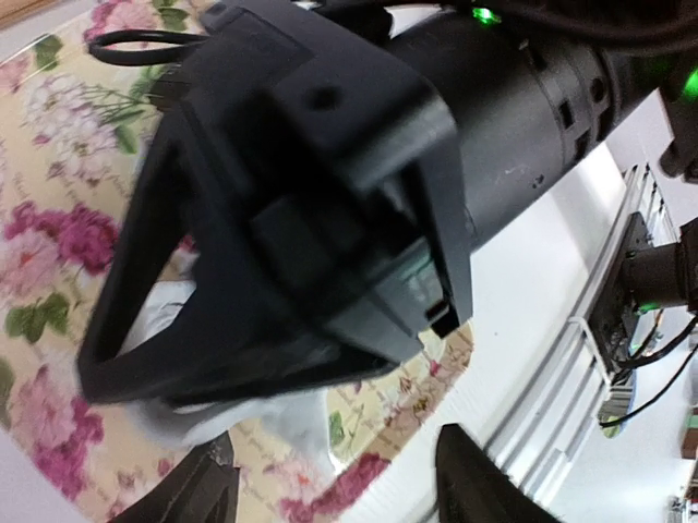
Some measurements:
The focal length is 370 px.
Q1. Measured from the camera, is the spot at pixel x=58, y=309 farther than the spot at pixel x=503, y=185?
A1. Yes

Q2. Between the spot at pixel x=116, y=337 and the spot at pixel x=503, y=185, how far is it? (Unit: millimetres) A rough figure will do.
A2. 99 millimetres

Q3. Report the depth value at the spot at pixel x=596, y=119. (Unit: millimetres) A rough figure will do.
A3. 68 millimetres

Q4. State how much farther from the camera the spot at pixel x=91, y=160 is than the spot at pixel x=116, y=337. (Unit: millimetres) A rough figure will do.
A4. 63 millimetres

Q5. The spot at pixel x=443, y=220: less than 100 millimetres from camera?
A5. Yes

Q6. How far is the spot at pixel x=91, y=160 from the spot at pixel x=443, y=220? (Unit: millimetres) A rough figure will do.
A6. 172 millimetres

